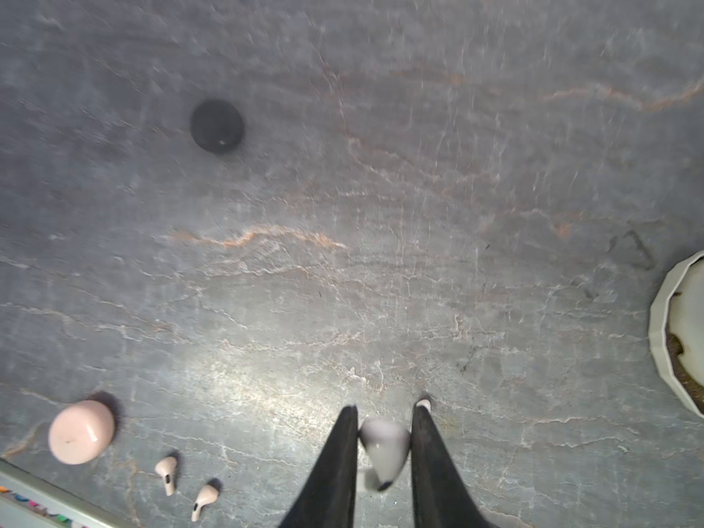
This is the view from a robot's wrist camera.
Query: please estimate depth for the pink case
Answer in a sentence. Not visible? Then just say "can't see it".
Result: The pink case lies at roughly 29.3 centimeters from the camera.
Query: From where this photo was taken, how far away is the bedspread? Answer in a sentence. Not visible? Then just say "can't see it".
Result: can't see it
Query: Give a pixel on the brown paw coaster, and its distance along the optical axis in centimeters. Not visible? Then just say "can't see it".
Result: can't see it
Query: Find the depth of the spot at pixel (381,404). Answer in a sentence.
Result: The camera is separated from the spot at pixel (381,404) by 28.5 centimeters.
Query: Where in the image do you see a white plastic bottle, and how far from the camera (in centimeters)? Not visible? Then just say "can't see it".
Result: can't see it
